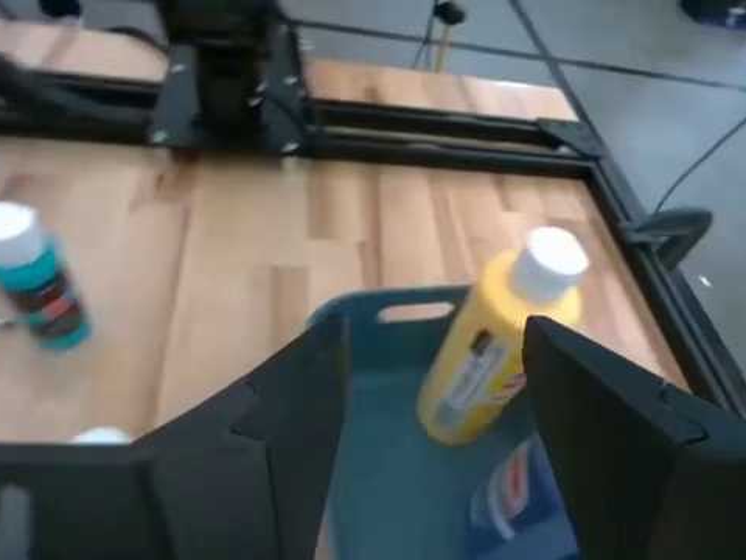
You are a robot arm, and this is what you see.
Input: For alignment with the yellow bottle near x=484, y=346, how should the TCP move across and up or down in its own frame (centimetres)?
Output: 3.0 centimetres right; 5.7 centimetres down
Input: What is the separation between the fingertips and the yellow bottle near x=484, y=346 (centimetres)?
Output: 13.5 centimetres
